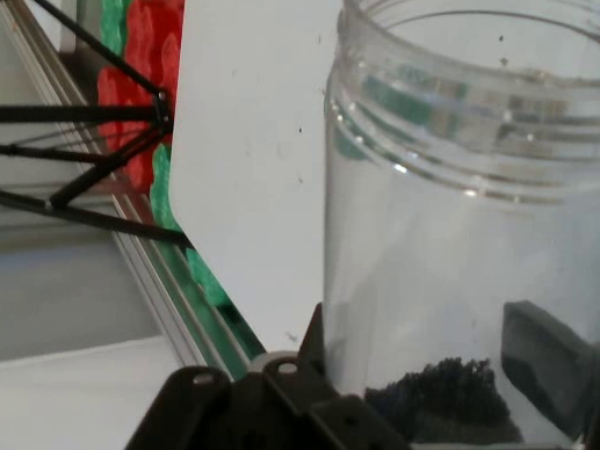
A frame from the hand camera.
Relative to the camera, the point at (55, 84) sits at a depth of 158.1 cm.
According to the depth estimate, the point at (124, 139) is 110.0 cm from the camera.
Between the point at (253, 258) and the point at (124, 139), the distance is 57.1 cm.
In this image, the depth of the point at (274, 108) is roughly 54.9 cm.
